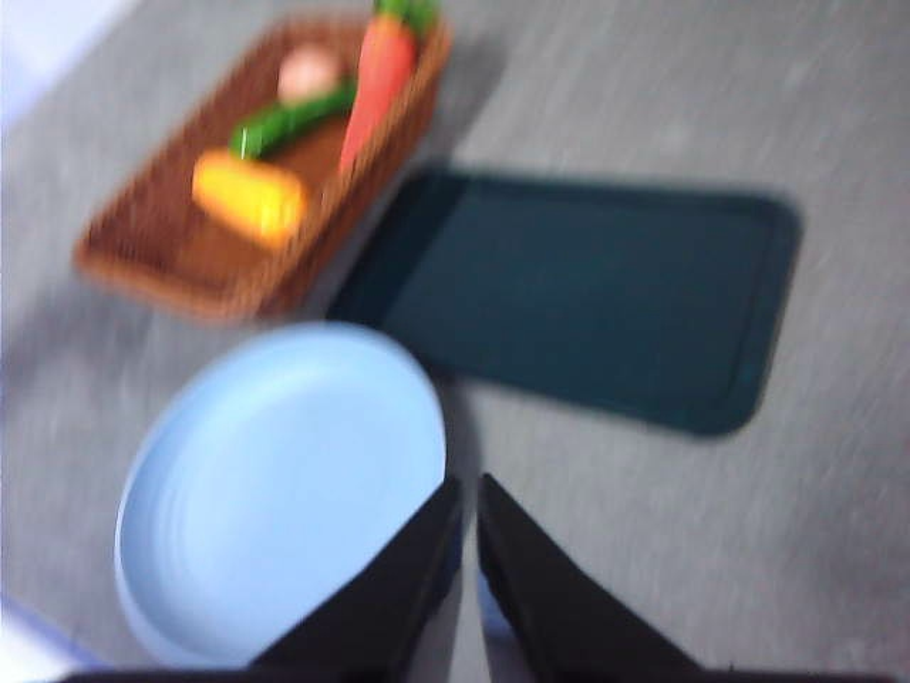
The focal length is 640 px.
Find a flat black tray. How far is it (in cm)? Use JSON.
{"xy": [582, 292], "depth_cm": 38.0}
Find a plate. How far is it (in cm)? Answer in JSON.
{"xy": [285, 470], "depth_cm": 38.7}
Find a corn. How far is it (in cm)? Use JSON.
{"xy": [249, 197], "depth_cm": 46.0}
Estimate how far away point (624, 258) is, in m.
0.38
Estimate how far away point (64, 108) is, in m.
0.73
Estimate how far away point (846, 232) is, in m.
0.35
